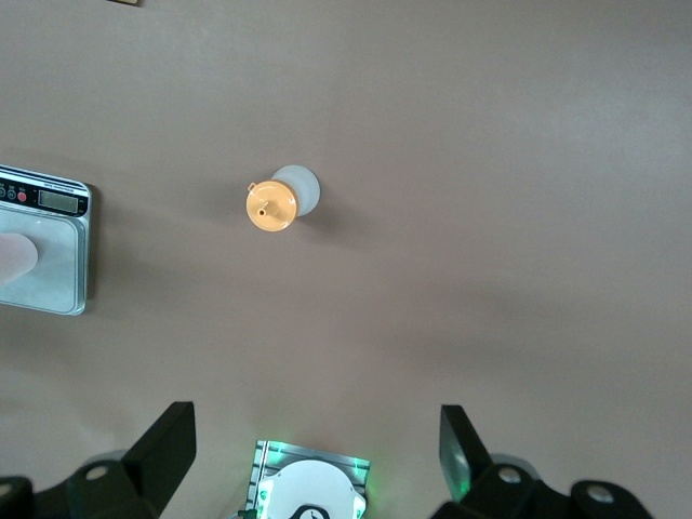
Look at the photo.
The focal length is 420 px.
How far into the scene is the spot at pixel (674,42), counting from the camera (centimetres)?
about 52.1 centimetres

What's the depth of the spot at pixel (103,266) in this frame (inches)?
about 24.6 inches

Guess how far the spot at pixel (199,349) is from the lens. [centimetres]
about 65.8 centimetres

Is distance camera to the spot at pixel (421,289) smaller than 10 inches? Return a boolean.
false

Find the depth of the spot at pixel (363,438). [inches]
about 27.2 inches

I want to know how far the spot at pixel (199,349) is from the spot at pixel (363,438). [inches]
about 12.0 inches

